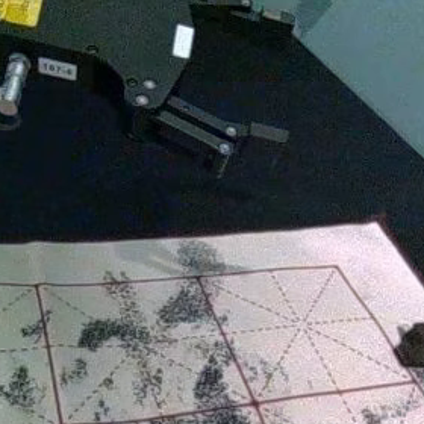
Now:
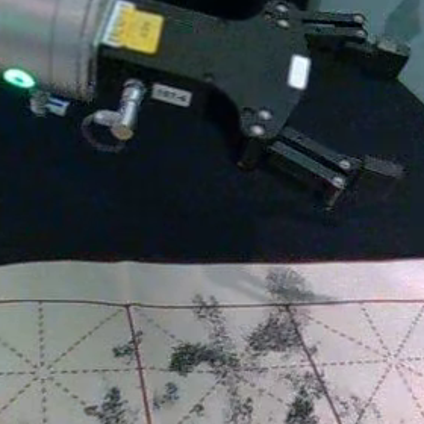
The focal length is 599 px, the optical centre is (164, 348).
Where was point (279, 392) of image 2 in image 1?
[188, 362]
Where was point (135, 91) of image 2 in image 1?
[19, 66]
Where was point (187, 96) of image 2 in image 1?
[72, 69]
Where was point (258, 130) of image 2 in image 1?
[142, 101]
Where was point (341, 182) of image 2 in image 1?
[228, 149]
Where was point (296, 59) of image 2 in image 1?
[179, 29]
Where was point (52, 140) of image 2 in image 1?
out of view
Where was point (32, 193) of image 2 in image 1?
out of view
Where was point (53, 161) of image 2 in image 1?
out of view
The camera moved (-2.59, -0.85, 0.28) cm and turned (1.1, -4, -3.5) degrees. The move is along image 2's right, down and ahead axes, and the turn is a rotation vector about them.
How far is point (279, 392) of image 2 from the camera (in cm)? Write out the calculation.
In image 1: (188, 362)
Lens distortion: small
Corrected for the turn = (188, 362) rotated by (-1.1, 4, 3.5) degrees = (229, 376)
Disparity in x = 229 − 279 = -50 px
Pixels from centre = 229 − 164 = 65 px
Depth = (focal length × move right − pixels from centre × move ahead) ÷ disparity = (599 × (-2.59) − 65 × 0.28) ÷ (-50) = (-1551.41 − 18.2) ÷ (-50) = -1569.61 ÷ (-50) = 31.4 cm
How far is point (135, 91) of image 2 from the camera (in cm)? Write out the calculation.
In image 1: (19, 66)
Lens distortion: small
Corrected for the turn = (19, 66) rotated by (-1.1, 4, 3.5) degrees = (80, 77)
Disparity in x = 80 − 135 = -55 px
Pixels from centre = 80 − 164 = -84 px
Depth = (focal length × move right − pixels from centre × move ahead) ÷ disparity = (599 × (-2.59) − (-84) × 0.28) ÷ (-55) = (-1551.41 − (-23.52)) ÷ (-55) = -1527.89 ÷ (-55) = 27.8 cm
